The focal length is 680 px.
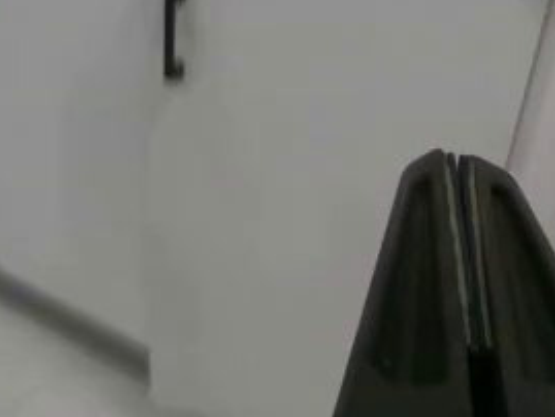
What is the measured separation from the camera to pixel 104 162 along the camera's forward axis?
3.231 ft

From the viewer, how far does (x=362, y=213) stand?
0.763 m

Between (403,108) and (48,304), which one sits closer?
(403,108)

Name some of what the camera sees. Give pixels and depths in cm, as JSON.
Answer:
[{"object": "ajar cabinet door", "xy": [347, 178], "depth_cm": 75.7}]

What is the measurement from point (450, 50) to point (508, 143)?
0.348 ft

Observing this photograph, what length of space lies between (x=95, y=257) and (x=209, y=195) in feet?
0.902

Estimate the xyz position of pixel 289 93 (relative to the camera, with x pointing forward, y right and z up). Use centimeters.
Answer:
(76.0, 1.7, 12.6)

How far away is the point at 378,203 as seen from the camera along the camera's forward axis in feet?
2.439

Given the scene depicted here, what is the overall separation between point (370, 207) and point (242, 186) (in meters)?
0.178

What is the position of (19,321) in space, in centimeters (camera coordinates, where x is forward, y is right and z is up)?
(129.4, -43.8, -19.6)

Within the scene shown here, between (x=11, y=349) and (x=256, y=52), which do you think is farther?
(x=11, y=349)

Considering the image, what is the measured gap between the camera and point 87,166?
3.309 ft

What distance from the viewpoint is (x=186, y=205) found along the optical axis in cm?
92.5

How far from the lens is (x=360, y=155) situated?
2.419ft

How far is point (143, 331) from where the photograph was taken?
3.563 feet

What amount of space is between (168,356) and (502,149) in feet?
2.107

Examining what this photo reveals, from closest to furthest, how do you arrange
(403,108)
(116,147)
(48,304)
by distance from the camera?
1. (403,108)
2. (116,147)
3. (48,304)

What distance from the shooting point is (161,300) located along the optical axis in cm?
102.5
